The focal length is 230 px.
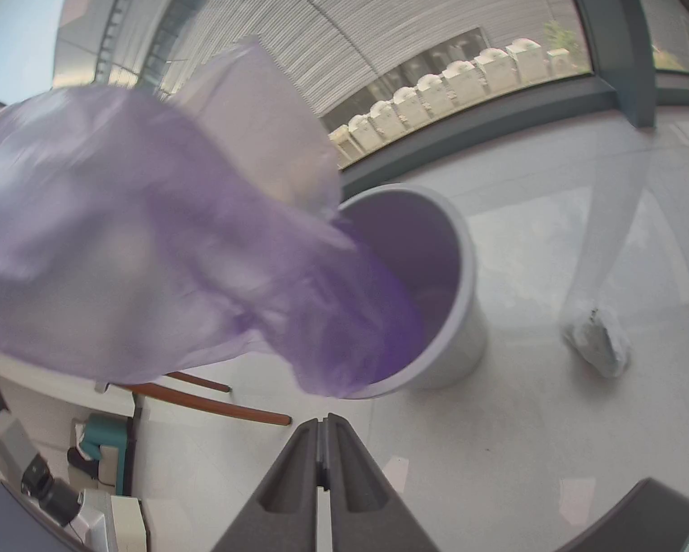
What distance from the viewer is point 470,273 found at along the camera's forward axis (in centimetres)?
15.6

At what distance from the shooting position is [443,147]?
51.5cm

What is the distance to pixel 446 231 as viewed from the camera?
21.8 cm

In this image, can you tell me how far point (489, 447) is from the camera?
9.92 inches

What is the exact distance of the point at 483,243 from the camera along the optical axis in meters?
0.400

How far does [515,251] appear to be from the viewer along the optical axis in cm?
35.6

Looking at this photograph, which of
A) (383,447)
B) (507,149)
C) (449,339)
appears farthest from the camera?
(507,149)

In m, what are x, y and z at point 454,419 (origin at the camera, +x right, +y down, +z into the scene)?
(0.174, 0.214, 0.303)

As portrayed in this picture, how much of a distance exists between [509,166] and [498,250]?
20.5cm

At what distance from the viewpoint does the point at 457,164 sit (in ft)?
1.669

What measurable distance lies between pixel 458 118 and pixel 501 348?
0.527m

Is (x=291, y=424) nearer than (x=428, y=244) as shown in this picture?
No

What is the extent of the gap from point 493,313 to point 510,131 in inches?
16.54

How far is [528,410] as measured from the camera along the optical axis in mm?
245

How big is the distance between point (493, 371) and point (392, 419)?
188 millimetres

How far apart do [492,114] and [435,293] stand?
437mm

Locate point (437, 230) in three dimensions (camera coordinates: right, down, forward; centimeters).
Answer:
(9.8, -4.9, 23.9)

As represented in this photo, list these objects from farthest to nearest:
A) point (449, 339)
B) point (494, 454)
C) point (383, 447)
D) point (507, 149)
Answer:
point (507, 149), point (383, 447), point (494, 454), point (449, 339)

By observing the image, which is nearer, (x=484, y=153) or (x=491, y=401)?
(x=491, y=401)

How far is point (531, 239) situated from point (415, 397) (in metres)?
0.333

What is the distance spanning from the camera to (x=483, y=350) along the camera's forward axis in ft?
1.069

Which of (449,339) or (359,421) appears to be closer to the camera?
(449,339)

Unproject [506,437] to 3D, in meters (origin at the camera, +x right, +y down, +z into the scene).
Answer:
(0.234, 0.217, 0.245)
